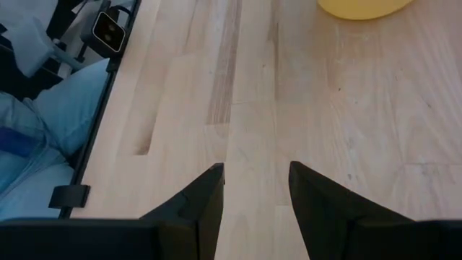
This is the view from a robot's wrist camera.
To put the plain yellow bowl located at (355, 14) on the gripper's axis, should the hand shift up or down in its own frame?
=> up
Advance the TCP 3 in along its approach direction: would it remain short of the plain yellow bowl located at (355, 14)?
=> yes
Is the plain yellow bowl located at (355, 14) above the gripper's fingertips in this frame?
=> yes
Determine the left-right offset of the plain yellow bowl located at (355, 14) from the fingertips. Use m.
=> 0.109 m right
